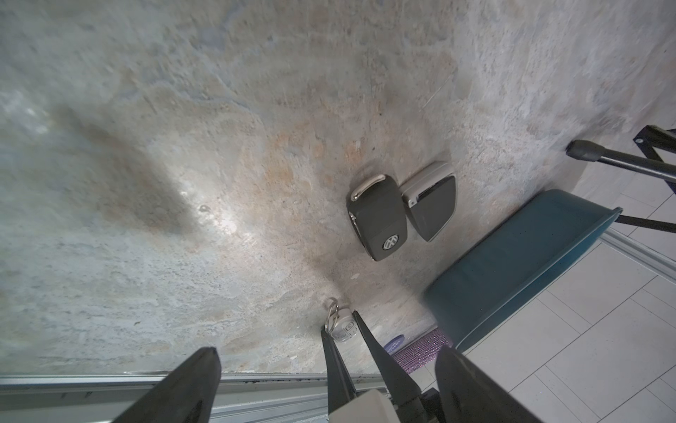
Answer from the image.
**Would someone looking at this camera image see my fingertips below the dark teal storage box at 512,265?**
Yes.

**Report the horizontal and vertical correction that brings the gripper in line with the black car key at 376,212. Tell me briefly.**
Roughly 2.8 centimeters right and 3.0 centimeters up.

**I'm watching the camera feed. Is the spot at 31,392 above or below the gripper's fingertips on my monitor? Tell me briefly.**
The spot at 31,392 appears below the gripper's fingertips in the camera image.

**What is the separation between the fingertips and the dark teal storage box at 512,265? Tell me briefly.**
I estimate 26.8 centimeters.

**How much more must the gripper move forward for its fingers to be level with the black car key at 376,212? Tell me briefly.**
Close to 6.3 centimeters.

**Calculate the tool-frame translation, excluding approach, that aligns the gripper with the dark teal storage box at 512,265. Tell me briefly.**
You'd move 20.7 centimeters right and 7.2 centimeters down.

